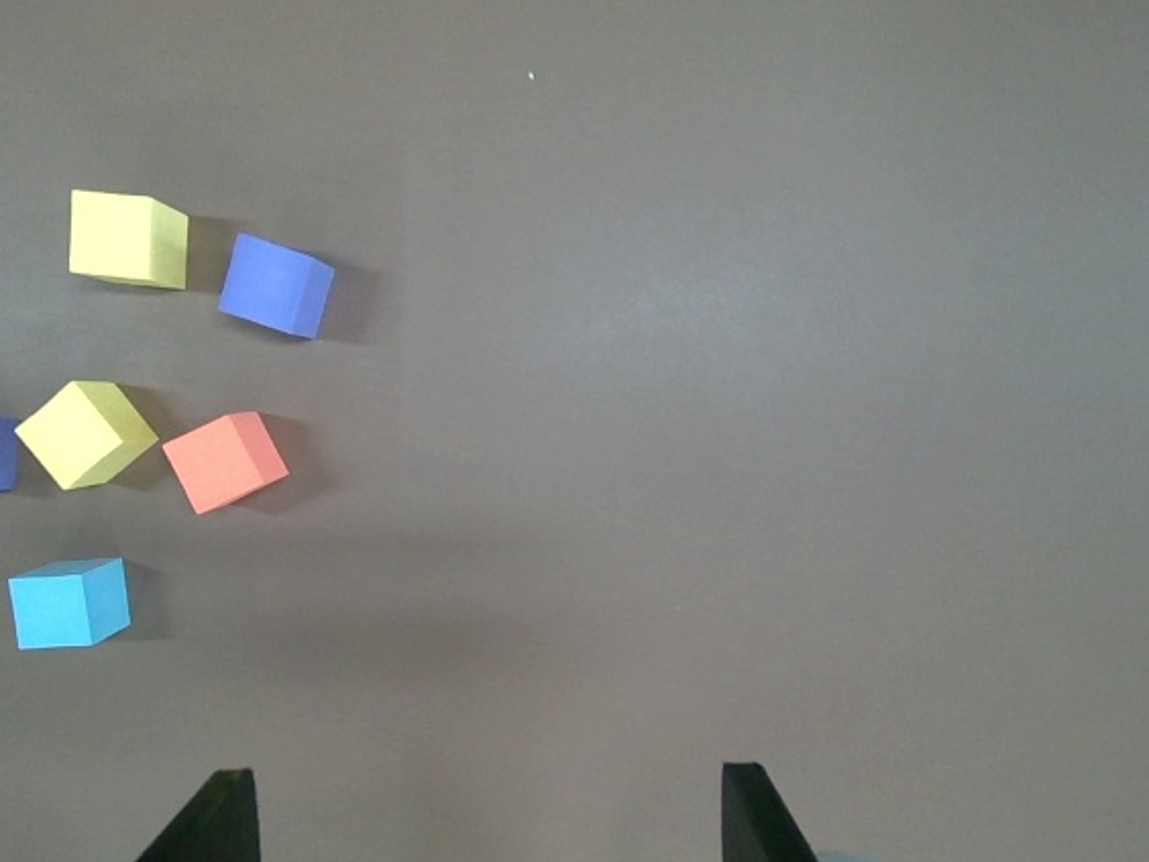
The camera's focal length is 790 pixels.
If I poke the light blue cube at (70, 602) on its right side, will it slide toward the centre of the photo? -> no
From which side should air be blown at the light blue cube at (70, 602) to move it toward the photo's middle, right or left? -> left
